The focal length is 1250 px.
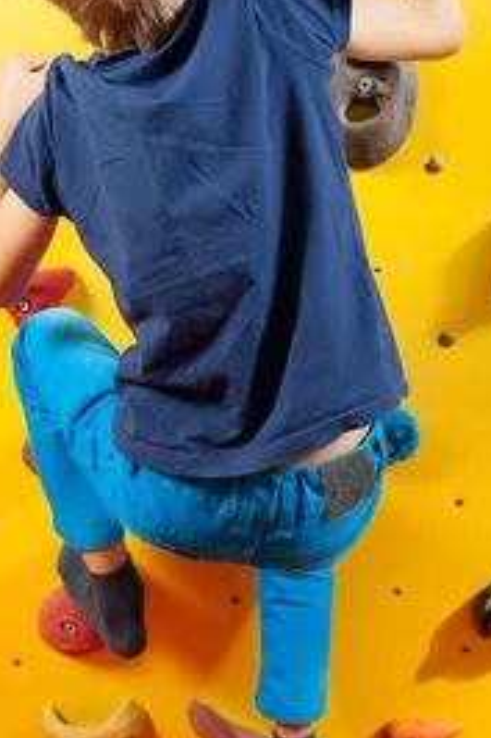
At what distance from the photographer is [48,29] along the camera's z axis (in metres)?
1.24

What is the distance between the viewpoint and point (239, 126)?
3.10ft

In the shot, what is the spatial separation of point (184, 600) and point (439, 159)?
0.57 m

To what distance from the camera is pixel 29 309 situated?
1302 millimetres

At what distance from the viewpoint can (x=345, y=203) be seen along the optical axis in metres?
1.02

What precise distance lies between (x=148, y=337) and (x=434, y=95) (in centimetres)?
43

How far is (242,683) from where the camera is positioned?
4.86ft

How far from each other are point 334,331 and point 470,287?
36cm

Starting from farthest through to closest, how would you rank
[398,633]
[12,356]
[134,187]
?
[398,633], [12,356], [134,187]

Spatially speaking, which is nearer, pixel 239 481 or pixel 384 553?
pixel 239 481

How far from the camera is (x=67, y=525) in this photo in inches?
50.8

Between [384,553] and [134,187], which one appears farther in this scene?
[384,553]

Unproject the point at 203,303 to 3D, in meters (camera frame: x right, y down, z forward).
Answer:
(-0.03, -0.05, 0.99)

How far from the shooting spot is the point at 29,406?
1.24 metres

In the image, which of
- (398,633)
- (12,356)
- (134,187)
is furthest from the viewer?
(398,633)

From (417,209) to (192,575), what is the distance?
18.9 inches

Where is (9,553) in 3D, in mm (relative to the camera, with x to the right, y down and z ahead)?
(-273, 213, 1437)

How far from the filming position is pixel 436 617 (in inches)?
57.1

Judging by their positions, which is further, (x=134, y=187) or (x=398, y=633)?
(x=398, y=633)

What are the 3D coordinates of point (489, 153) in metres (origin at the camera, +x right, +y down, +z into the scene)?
(0.24, -0.22, 1.28)

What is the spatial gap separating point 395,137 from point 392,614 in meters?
0.55

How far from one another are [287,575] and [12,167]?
488 mm

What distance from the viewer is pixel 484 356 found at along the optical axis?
134 centimetres
